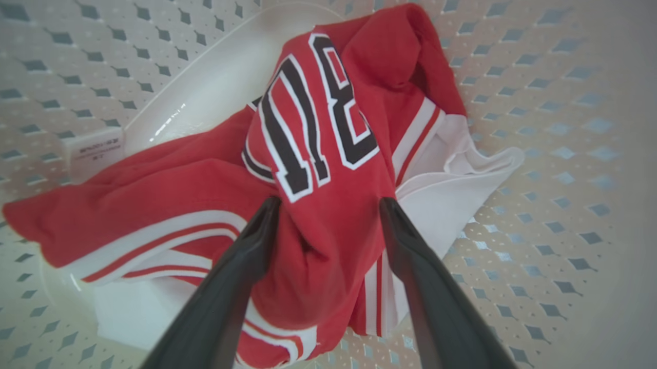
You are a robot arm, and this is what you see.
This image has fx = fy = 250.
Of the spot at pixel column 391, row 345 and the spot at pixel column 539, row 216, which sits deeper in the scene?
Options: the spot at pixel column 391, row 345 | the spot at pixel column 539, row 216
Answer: the spot at pixel column 391, row 345
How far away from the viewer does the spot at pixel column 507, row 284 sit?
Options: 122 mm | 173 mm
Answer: 122 mm
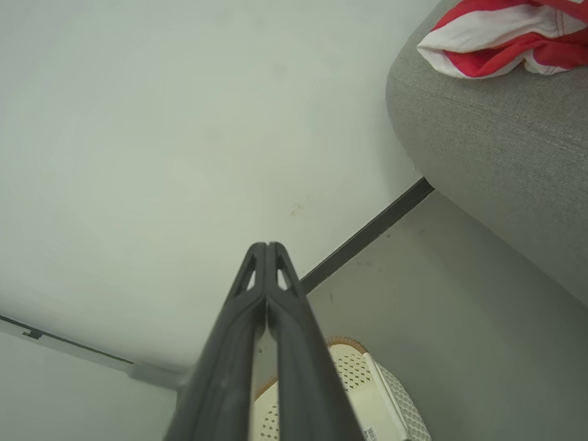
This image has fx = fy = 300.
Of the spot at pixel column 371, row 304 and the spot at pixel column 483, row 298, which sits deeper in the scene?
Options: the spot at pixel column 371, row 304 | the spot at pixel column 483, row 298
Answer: the spot at pixel column 371, row 304
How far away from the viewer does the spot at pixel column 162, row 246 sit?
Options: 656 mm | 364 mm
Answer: 656 mm
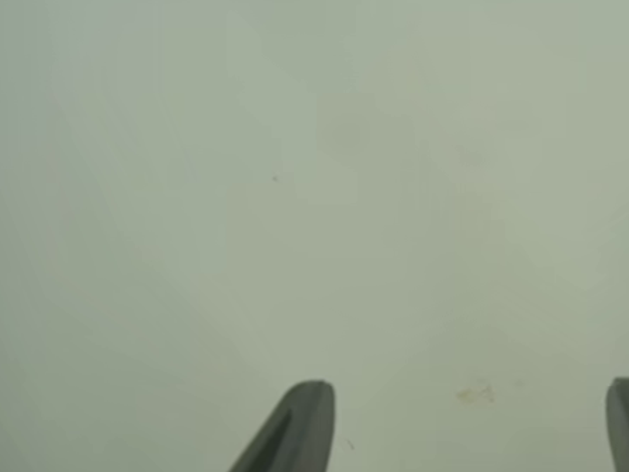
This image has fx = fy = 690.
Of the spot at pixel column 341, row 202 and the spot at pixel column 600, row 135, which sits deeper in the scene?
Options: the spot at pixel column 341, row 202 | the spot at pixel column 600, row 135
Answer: the spot at pixel column 341, row 202
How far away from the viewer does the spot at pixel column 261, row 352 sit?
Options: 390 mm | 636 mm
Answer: 636 mm
